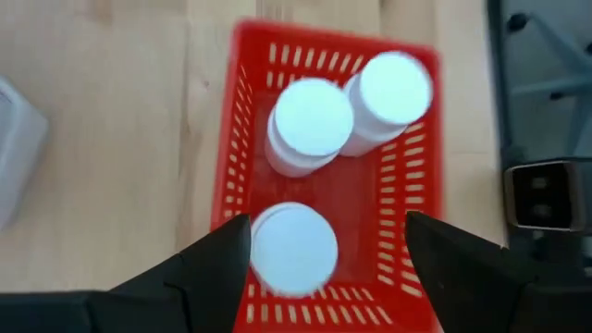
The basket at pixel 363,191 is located 10.2 cm from the end effector's fingertips.
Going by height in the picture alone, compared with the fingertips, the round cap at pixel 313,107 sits higher.
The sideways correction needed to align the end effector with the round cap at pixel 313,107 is 0.4 cm left.
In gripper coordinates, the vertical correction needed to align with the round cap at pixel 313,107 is 3.6 cm up.
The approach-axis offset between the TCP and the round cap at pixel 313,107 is 3.7 cm.
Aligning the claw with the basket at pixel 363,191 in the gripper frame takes 3.4 cm right and 2.9 cm down.
